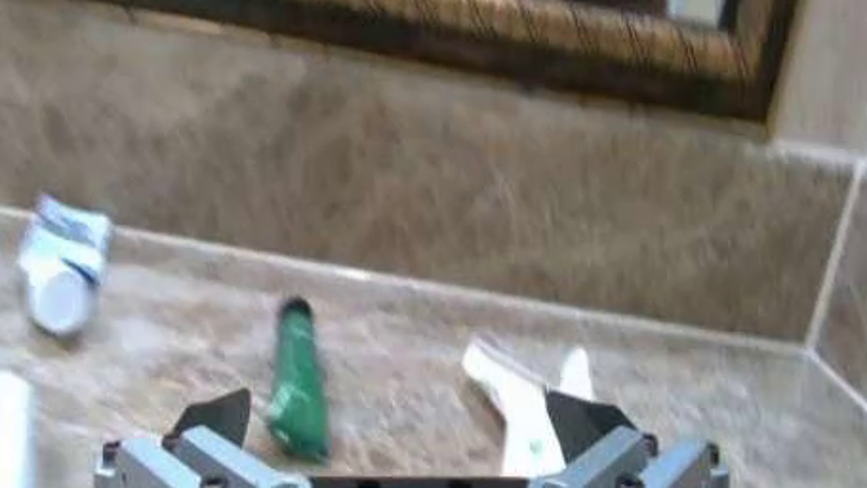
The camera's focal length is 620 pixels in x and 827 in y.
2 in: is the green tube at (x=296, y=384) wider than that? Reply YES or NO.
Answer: NO
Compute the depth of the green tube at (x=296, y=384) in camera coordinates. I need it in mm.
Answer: around 329 mm
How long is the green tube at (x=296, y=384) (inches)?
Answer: around 3.7 in
